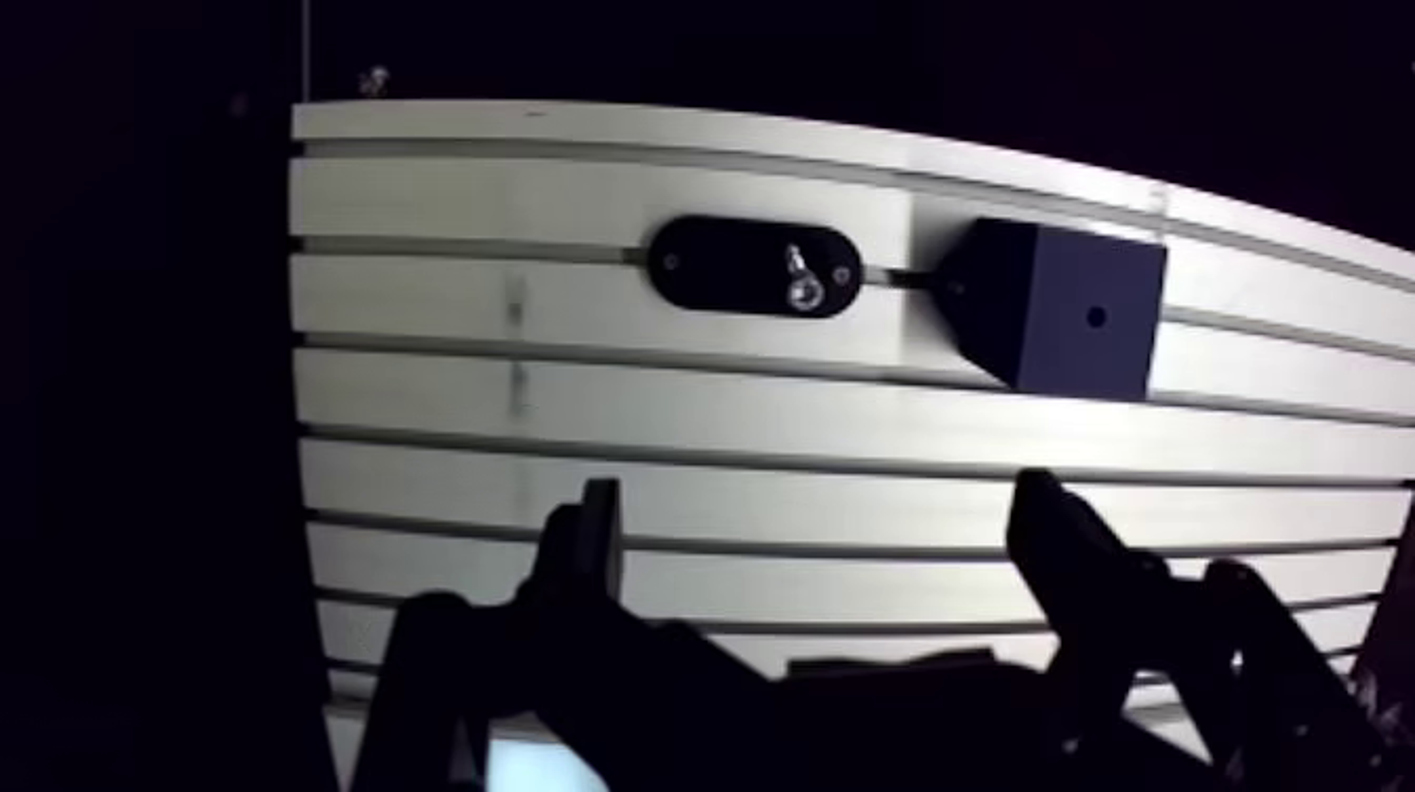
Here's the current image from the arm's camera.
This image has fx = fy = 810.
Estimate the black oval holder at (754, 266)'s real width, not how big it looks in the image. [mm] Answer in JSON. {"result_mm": 44}
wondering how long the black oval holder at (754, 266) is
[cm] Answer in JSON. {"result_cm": 10.6}
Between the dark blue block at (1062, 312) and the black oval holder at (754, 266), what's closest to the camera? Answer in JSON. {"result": "dark blue block"}
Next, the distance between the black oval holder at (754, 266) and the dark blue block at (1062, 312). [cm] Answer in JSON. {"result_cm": 14.6}
